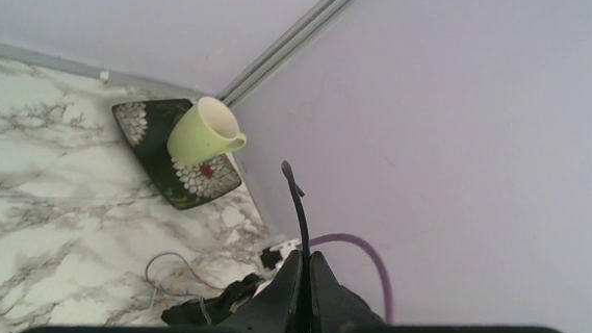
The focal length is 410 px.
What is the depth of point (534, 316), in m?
0.65
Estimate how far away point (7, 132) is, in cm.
49.0
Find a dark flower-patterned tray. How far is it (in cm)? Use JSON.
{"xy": [147, 123], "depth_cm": 66.6}
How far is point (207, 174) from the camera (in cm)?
72.6
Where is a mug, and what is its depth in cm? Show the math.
Pixel: (206, 132)
Opposite edges: (168, 152), (233, 116)
Apparent size = √((233 - 168)² + (152 - 116)²) = 74 px
Physical size ≈ 12.2 cm
Distance = focal length · physical size / apparent size = 410 · 12.2 / 74 = 67.6 cm
